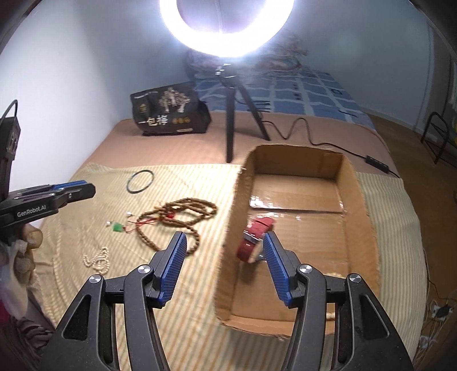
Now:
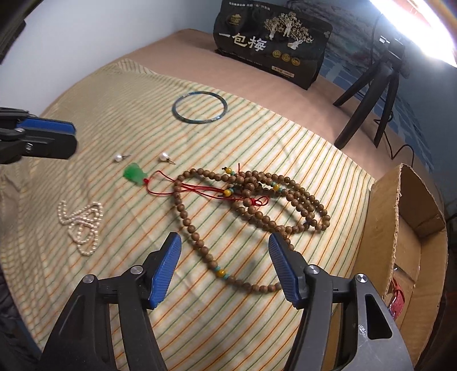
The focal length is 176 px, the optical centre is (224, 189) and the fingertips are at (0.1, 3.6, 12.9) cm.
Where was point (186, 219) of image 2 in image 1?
[144, 236]
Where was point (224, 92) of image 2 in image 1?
[151, 165]
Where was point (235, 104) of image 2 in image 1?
[157, 170]
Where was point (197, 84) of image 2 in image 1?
[136, 167]
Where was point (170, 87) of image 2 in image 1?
[122, 175]
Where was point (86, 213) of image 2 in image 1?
[100, 254]
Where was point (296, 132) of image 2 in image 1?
[192, 170]
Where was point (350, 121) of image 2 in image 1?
[227, 138]
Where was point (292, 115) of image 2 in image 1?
[191, 159]
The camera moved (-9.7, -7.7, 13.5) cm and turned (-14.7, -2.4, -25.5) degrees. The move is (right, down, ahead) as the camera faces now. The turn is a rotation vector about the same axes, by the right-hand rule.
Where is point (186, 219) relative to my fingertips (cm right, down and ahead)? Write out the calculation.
In image 1: (144, 236)
Lens distortion: noticeable, but triangulation still works here
With the camera's turn undone = (144, 236) rotated by (14.7, 2.4, 25.5) degrees = (151, 155)
Shift in y = 155 - 219 = -64 px
Pixels from centre = 155 - 189 = -34 px
Depth = (focal length * move down - pixels from centre * move ahead) / shift = (176 * (-7.7) - (-34) * 13.5) / (-64) = (-1355.2 - (-459)) / (-64) = -896.2 / (-64) = 14.0 cm
Right of the camera ~ -3.2 cm
Down from the camera ~ 2.5 cm
From the fingertips = (right, down, depth) - fingertips = (-3.2, 2.5, 14.0) - (0.1, 3.6, 12.9) = (-3.3, -1.1, 1.1) cm
Would closing now pinch that exact spot? maybe
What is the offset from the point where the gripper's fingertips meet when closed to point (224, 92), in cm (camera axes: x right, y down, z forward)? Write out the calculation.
In image 1: (151, 165)
Lens distortion: too large to triangulate
Depth ~ 22.7 cm
Right of the camera ~ 0.0 cm
Down from the camera ~ -14.2 cm
From the fingertips = (right, down, depth) - fingertips = (0.0, -14.2, 22.7) - (0.1, 3.6, 12.9) = (-0.1, -17.8, 9.8) cm
Would closing now pinch that exact spot? no
